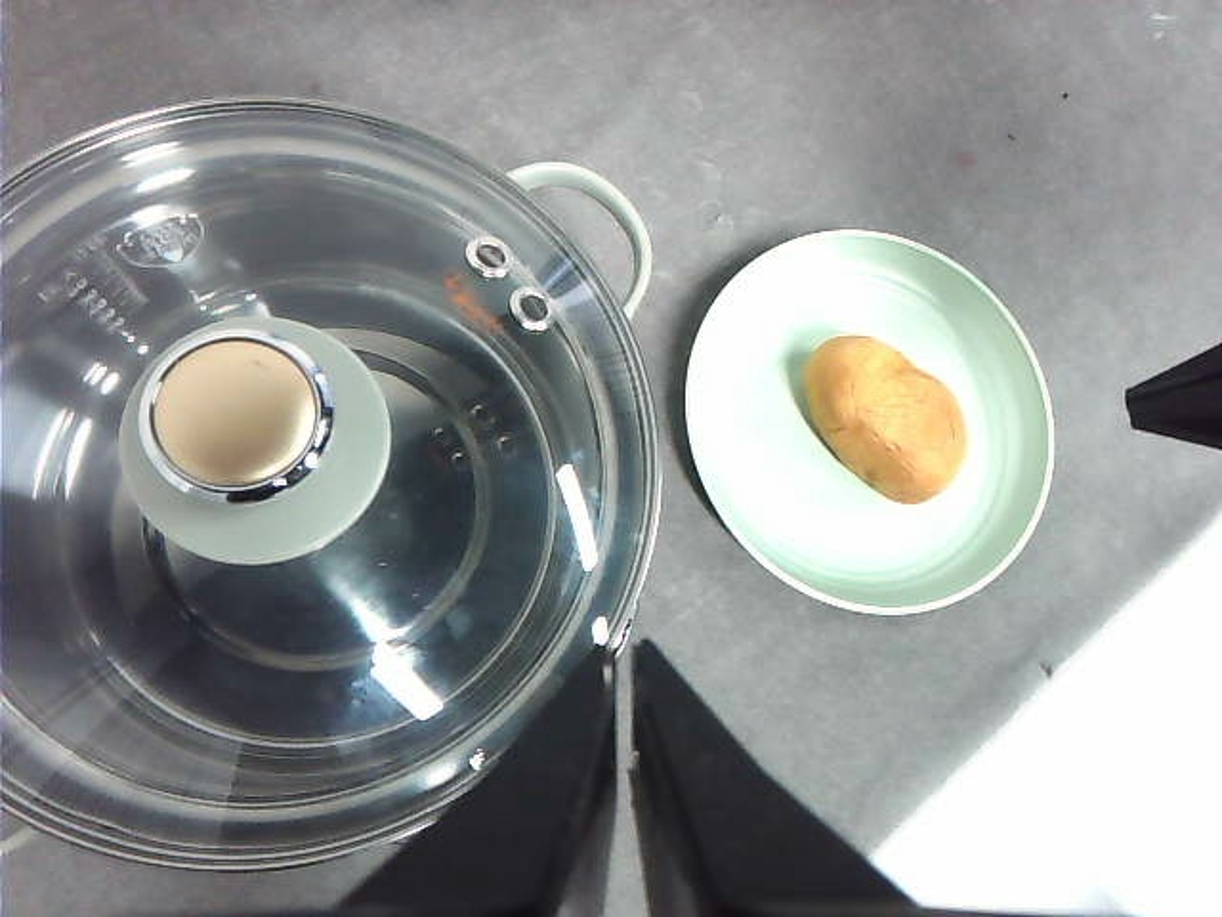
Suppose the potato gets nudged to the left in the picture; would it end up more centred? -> yes
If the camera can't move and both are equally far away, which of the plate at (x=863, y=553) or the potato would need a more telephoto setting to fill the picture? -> the potato
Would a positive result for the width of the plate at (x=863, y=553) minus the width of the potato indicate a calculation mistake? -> no
